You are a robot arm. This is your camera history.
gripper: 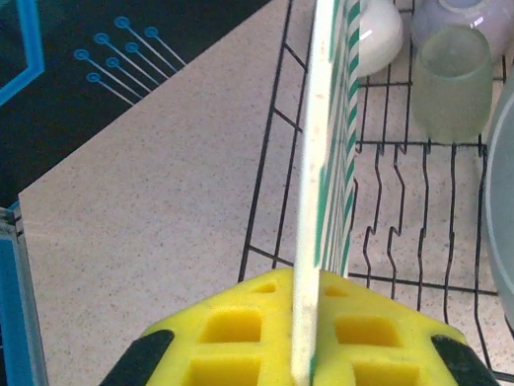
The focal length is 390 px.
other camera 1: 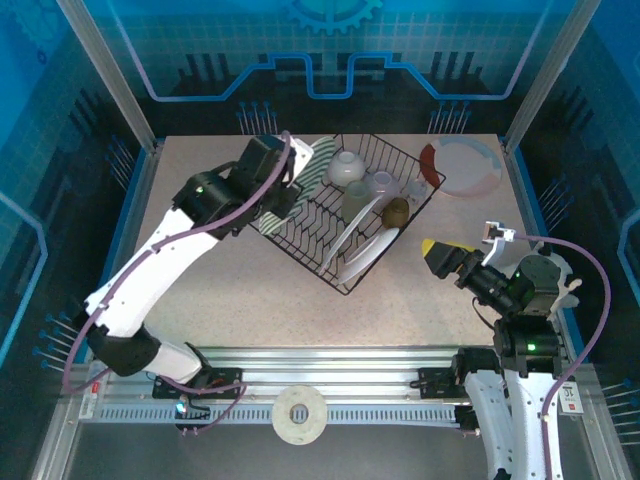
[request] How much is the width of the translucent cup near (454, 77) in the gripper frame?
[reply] 3 inches
